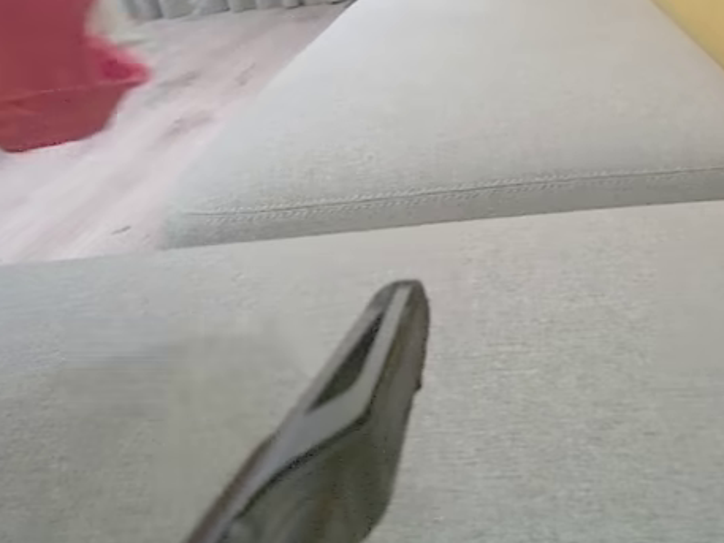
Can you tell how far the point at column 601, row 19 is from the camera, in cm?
100.7 centimeters
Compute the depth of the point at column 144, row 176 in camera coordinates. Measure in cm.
189.4 centimeters
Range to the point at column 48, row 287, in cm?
48.3 centimeters
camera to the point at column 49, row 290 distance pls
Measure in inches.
18.8 inches
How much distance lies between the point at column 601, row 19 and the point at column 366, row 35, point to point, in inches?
12.5 inches
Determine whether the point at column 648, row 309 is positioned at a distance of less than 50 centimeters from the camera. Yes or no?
yes
